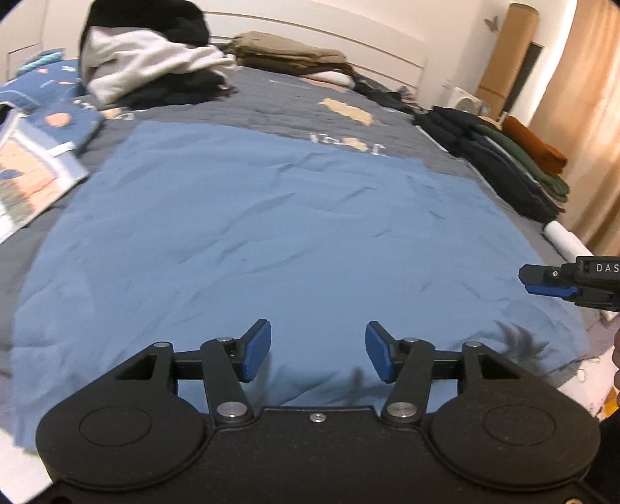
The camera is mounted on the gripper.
**Question:** Checking: how far is pixel (x=523, y=133) from my camera right now (mm)? Roughly is fine.
**Answer:** 668 mm

**Question:** How far is the white headboard at (x=368, y=50) from where the picture was taken (mm)? Roughly is fine.
**Answer:** 1527 mm

**Question:** Tell me how far it is between pixel (x=140, y=45) and pixel (x=104, y=437). Report lengths in mm. Roughly is fine.
**Answer:** 752 mm

**Question:** I want to know how far pixel (x=310, y=295) is from the camera. Report lengths in mm. Roughly is fine.
**Answer:** 243 mm

**Question:** Tell me how far into the scene the grey quilt at (x=279, y=104) sits, measured from the camera. Report lengths in mm. Roughly is fine.
**Answer:** 732 mm

**Question:** What's the distance to pixel (x=104, y=437) from the camera position (mm)? Roughly is fine.
**Answer:** 40 mm

**Question:** How far are the white headboard at (x=368, y=50) and the grey quilt at (x=279, y=104) from each other (mm)? Roughly is fine.
**Answer:** 1285 mm

**Question:** Compared with pixel (x=140, y=45), is pixel (x=422, y=266) farther from the camera? Answer yes or no.
**Answer:** no

